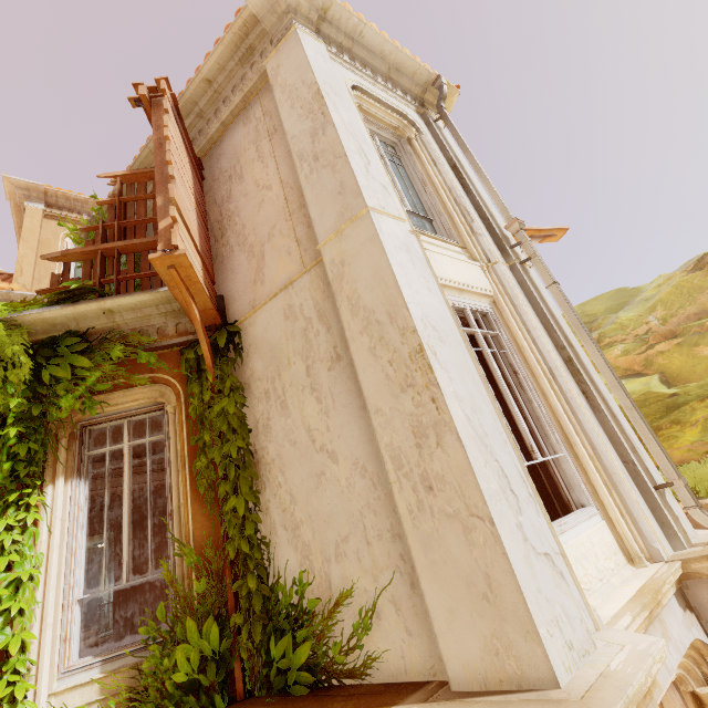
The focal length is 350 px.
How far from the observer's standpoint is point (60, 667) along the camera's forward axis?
11.6 feet

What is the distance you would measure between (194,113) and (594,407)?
7788 mm

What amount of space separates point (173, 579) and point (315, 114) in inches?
221

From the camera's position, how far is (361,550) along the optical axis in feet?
9.93

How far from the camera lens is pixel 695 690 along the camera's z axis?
3178 mm

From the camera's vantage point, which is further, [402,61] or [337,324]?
[402,61]

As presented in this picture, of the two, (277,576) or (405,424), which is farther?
(277,576)

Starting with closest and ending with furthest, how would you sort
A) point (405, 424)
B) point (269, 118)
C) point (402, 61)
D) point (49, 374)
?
point (405, 424) < point (49, 374) < point (269, 118) < point (402, 61)

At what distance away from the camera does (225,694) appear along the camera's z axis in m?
3.13

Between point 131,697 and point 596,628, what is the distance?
4081mm

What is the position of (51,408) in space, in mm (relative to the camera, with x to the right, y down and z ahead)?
(-3716, 673, 4348)

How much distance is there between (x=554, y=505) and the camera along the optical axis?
4750mm

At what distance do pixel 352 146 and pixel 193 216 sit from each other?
2309 mm

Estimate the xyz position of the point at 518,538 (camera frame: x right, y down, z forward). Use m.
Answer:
(1.11, 1.24, 2.38)

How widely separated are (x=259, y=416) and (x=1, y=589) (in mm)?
2917

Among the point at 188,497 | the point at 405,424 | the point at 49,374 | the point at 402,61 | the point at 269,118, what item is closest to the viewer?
the point at 405,424

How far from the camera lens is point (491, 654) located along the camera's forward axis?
220 centimetres

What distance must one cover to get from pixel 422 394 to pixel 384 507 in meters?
1.02

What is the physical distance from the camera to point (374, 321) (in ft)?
10.7

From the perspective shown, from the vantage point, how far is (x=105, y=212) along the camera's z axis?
7457mm

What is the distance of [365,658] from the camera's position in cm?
281

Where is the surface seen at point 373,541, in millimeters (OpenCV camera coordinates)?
(163, 1578, 2979)

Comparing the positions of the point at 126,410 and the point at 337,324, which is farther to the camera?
the point at 126,410
